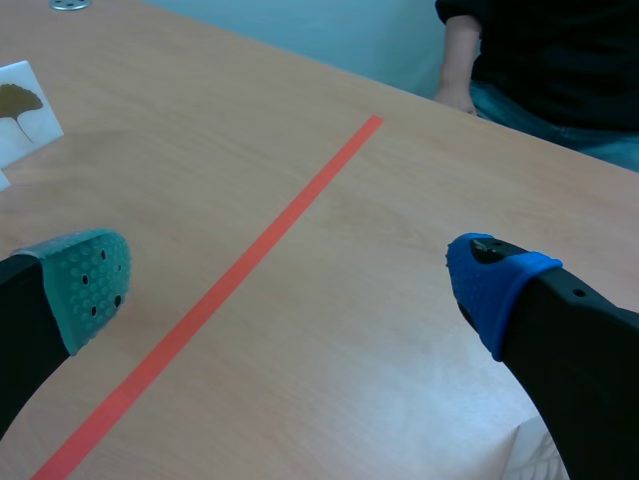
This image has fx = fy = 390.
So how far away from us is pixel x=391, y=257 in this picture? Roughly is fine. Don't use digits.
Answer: forty-two centimetres
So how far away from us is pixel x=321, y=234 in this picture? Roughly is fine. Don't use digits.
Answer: forty-three centimetres
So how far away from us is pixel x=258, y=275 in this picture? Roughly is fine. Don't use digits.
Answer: thirty-nine centimetres
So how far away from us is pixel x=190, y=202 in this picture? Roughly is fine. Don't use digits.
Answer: forty-five centimetres
